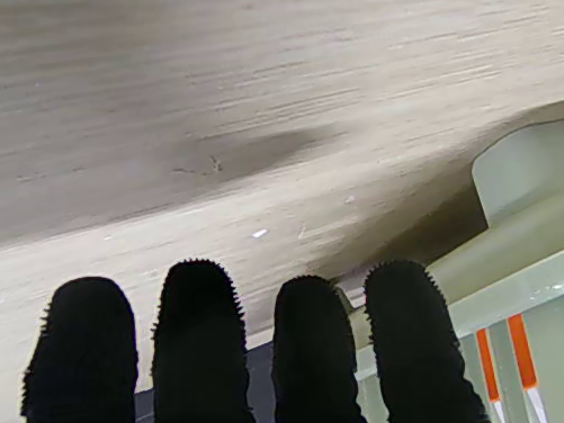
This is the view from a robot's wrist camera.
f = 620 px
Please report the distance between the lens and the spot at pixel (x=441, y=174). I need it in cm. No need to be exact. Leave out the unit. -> 27
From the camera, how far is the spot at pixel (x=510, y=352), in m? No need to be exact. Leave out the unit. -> 0.24
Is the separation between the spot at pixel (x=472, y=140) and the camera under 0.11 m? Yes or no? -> no
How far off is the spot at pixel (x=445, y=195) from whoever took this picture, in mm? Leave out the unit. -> 308
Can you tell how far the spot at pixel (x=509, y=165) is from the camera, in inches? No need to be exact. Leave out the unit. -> 10
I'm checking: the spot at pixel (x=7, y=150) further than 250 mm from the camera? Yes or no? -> no
